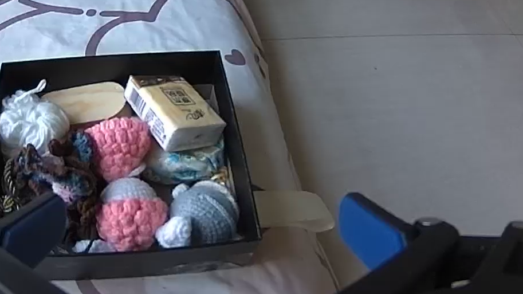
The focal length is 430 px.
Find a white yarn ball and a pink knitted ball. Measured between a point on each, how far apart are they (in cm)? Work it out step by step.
White yarn ball: at (30, 119), depth ≈ 32.3 cm
Pink knitted ball: at (122, 140), depth ≈ 32.3 cm
Gap in the image plane ≈ 7.8 cm
Depth gap = 32.3 - 32.3 = 0.0 cm
Straight-line distance = sqrt(gap in the image plane^2 + depth gap^2) = sqrt(7.8^2 + 0.0^2) = 7.8 cm
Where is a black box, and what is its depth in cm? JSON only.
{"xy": [201, 67], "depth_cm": 39.5}
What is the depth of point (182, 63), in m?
0.388
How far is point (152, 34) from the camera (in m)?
0.487
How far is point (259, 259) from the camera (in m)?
0.335
